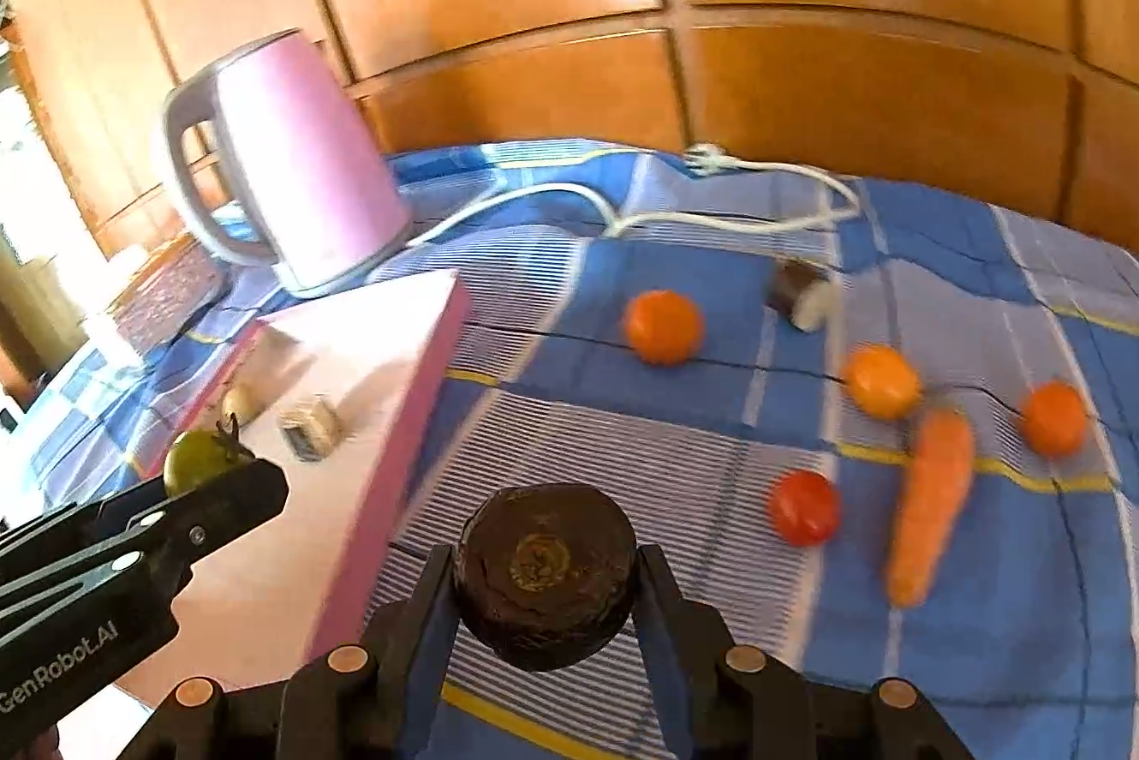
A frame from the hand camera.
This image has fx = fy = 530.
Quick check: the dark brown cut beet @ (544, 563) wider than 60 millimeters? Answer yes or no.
No.
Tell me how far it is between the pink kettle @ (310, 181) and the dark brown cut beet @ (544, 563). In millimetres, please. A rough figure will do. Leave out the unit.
405
